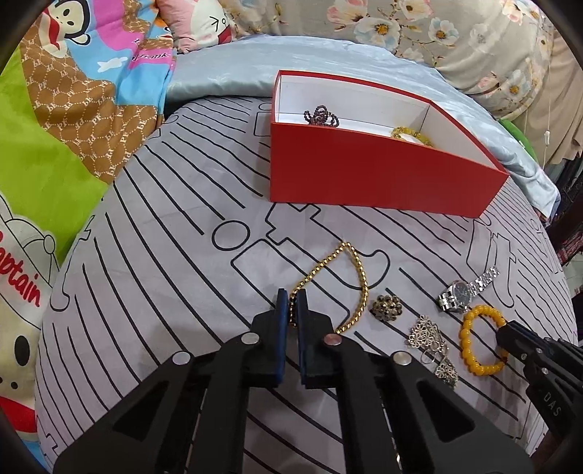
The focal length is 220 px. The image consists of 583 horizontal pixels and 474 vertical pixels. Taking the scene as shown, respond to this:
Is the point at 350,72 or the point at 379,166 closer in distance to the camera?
the point at 379,166

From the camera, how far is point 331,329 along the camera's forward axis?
3.46 inches

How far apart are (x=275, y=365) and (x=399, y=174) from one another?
144mm

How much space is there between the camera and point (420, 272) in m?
0.14

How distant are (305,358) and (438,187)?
0.16 m

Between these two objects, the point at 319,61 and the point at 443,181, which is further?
the point at 319,61

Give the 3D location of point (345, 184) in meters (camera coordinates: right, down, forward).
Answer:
(0.039, -0.037, 0.154)

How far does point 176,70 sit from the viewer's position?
33.2 centimetres

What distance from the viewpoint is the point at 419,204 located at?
17.0cm

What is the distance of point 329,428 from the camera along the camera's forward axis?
84mm

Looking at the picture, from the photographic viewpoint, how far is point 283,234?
152 mm

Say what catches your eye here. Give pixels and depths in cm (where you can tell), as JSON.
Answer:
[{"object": "red box", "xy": [379, 175], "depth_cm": 14.6}, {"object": "cartoon quilt", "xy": [55, 128]}, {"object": "gold bead chain", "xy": [364, 287]}, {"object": "round brooch", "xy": [386, 308], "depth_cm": 11.7}]

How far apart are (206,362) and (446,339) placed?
14.6 cm

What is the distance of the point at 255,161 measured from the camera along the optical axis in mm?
198

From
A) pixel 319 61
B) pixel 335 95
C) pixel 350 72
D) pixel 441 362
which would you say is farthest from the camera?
pixel 319 61

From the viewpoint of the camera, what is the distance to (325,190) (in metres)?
0.16

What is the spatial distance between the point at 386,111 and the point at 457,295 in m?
0.26

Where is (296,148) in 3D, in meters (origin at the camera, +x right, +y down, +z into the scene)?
(0.003, -0.054, 0.130)
